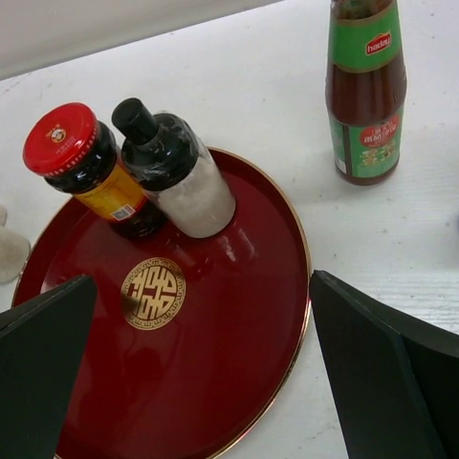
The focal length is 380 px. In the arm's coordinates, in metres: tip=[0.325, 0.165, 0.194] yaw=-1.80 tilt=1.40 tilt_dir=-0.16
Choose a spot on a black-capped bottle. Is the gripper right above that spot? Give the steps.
Black-capped bottle: pixel (164, 155)
Where the gripper would land: (287, 355)
Gap right in the picture ≈ -0.051 m
Gap up in the picture ≈ 0.124 m
Picture right, in the arm's axes = (cos(yaw), sin(yaw)) = (cos(-1.80), sin(-1.80)) = (-0.227, -0.974)
Picture up, in the arm's axes = (-sin(yaw), cos(yaw)) = (0.974, -0.227)
Move = gap right * picture right + gap up * picture up = -0.051 * (-0.227, -0.974) + 0.124 * (0.974, -0.227) = (0.132, 0.022) m
New position = tip + move = (0.325, 0.165) + (0.132, 0.022) = (0.457, 0.187) m
Length of the move = sqrt(0.132^2 + 0.022^2) = 0.134 m
Lined up (within 0.02 m)? 0.134 >= 0.02, so no
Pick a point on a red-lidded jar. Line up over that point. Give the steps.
Red-lidded jar: pixel (71, 148)
Where the gripper would land: (287, 355)
Gap right in the picture ≈ -0.115 m
Gap up in the picture ≈ 0.130 m
Picture right, in the arm's axes = (cos(yaw), sin(yaw)) = (cos(-1.80), sin(-1.80)) = (-0.227, -0.974)
Picture up, in the arm's axes = (-sin(yaw), cos(yaw)) = (0.974, -0.227)
Move = gap right * picture right + gap up * picture up = -0.115 * (-0.227, -0.974) + 0.130 * (0.974, -0.227) = (0.153, 0.082) m
New position = tip + move = (0.325, 0.165) + (0.153, 0.082) = (0.478, 0.247) m
Length of the move = sqrt(0.153^2 + 0.082^2) = 0.174 m
Lined up to begin with (within 0.02 m)? 0.174 >= 0.02, so no
